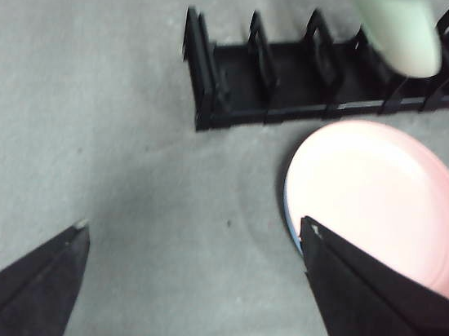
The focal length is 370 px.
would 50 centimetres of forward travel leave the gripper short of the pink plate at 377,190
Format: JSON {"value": false}
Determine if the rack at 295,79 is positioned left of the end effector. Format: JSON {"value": false}
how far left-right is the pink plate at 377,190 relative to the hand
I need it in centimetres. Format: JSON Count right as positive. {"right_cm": 20.3}
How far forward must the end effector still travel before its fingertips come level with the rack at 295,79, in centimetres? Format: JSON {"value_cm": 36.5}
